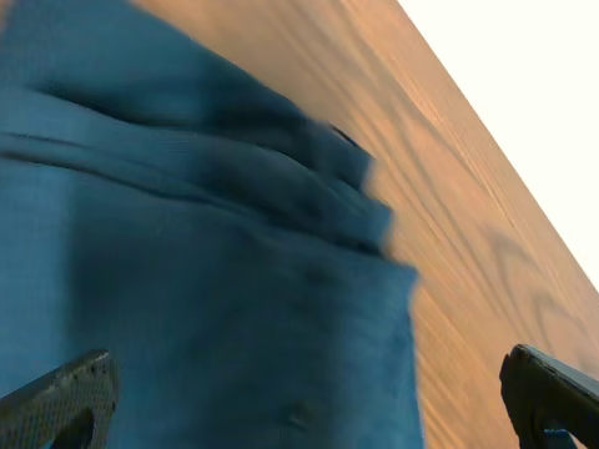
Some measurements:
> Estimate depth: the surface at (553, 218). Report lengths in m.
Roughly 0.466 m.
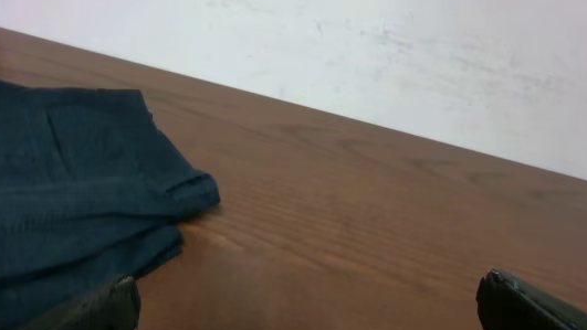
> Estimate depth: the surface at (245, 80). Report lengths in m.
Roughly 0.597 m.
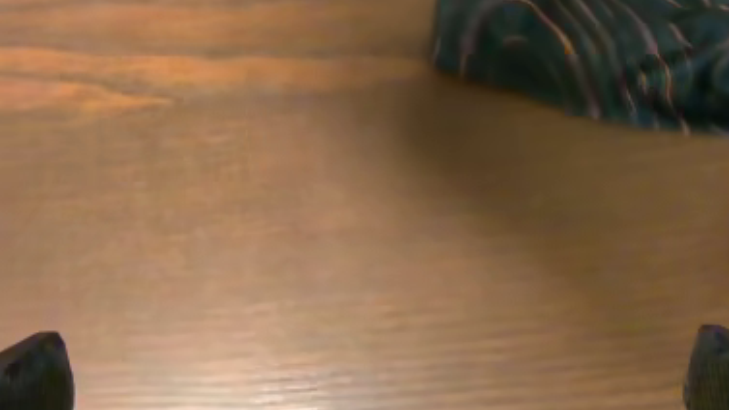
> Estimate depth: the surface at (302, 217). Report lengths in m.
Roughly 0.269 m.
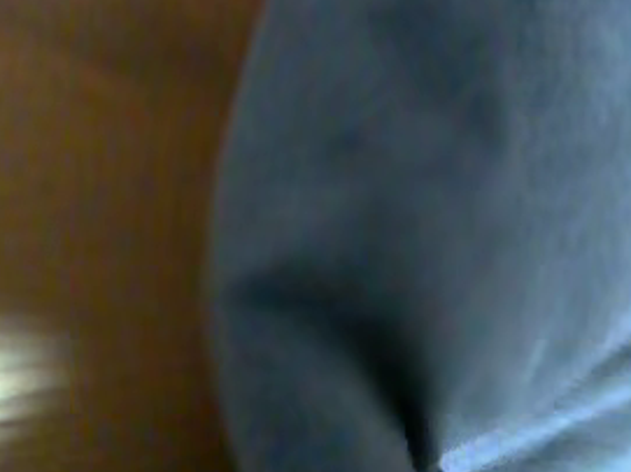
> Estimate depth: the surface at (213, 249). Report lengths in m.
Roughly 0.129 m.
